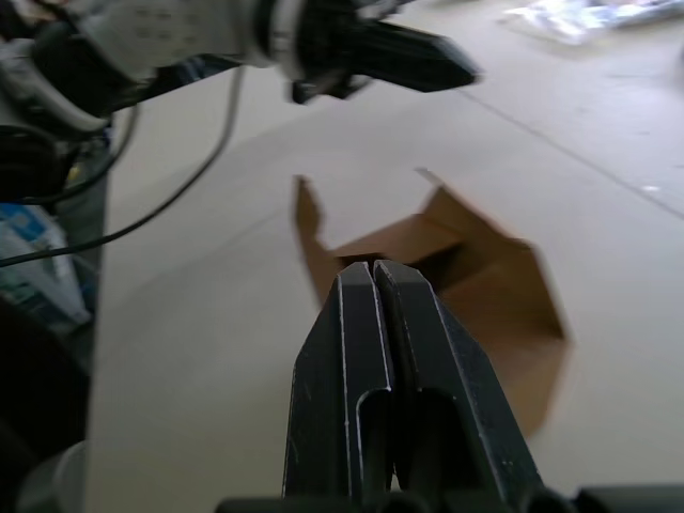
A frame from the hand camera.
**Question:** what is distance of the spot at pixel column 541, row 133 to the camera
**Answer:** From where the picture was taken, the spot at pixel column 541, row 133 is about 35.5 centimetres away.

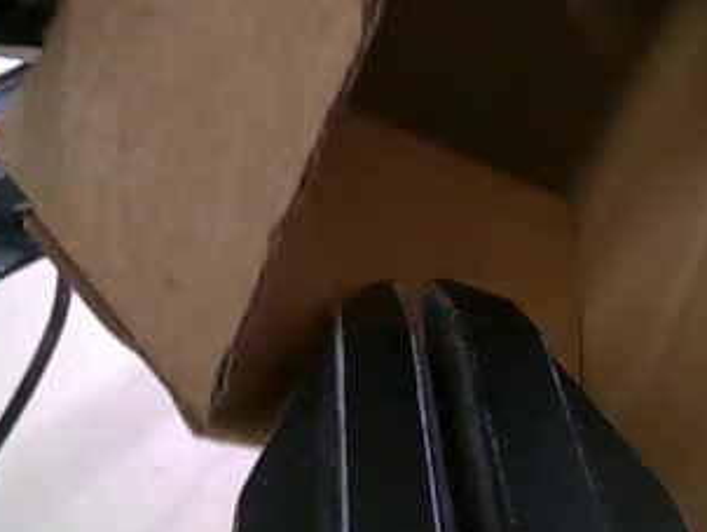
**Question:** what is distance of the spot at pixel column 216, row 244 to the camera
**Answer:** From where the picture was taken, the spot at pixel column 216, row 244 is about 8.8 centimetres away.

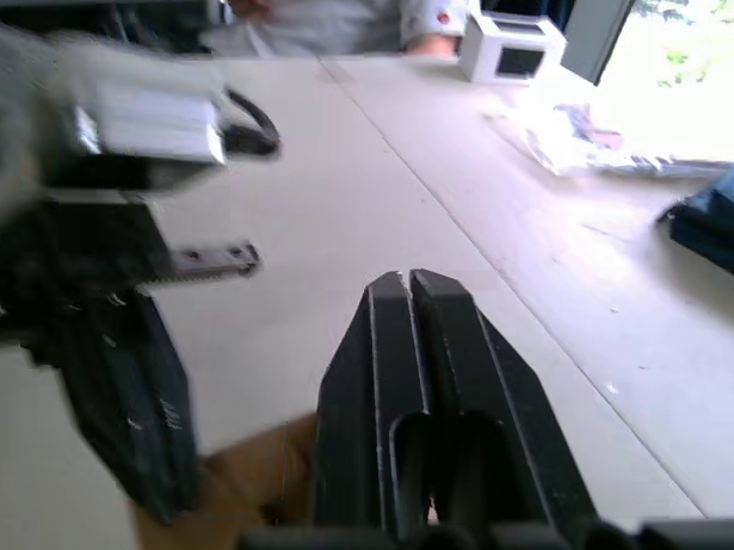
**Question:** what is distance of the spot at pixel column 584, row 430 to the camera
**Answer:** From where the picture was taken, the spot at pixel column 584, row 430 is about 23.2 centimetres away.

